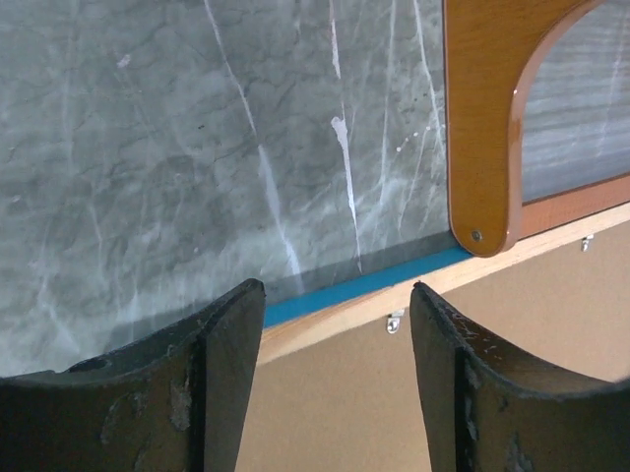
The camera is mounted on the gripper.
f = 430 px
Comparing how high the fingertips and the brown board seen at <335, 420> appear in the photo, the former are higher.
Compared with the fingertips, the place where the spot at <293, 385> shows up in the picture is lower.
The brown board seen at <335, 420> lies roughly 10.4 cm from the fingertips.
